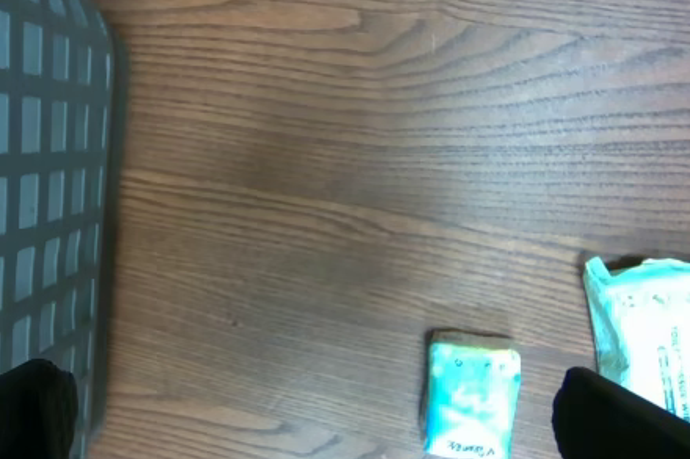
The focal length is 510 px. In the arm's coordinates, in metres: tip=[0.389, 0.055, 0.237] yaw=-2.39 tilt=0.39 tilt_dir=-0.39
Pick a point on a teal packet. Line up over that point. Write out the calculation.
Teal packet: at (472, 390)
Where the gripper would land: (371, 227)
Gap right in the image ≈ 0.064 m
Gap up in the image ≈ -0.094 m
Image right, in the arm's axes = (cos(yaw), sin(yaw)) = (cos(-2.39), sin(-2.39)) = (-0.731, -0.683)
Image up, in the arm's axes = (-sin(yaw), cos(yaw)) = (0.683, -0.731)
Move = gap right * image right + gap up * image up = 0.064 * (-0.731, -0.683) + (-0.094) * (0.683, -0.731) = (-0.111, 0.025) m
Target = tip + move = (0.389, 0.055) + (-0.111, 0.025) = (0.278, 0.080) m
Length of the move = sqrt((-0.111)^2 + 0.025^2) = 0.114 m
Lined up before the move (within 0.02 m)? 0.114 >= 0.02, so no
